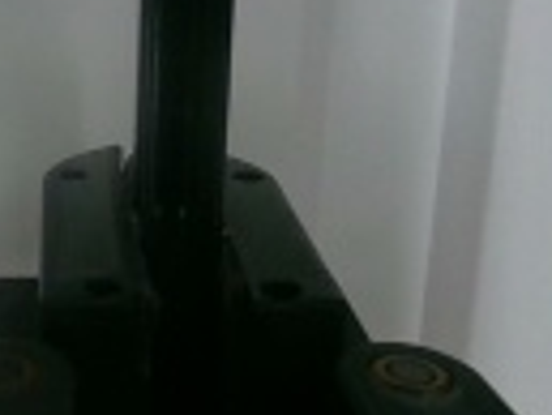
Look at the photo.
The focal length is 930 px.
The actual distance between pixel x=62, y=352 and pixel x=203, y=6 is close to 3 cm.
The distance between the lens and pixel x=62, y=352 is 8 cm.
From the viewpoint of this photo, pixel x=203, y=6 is 8 cm away.
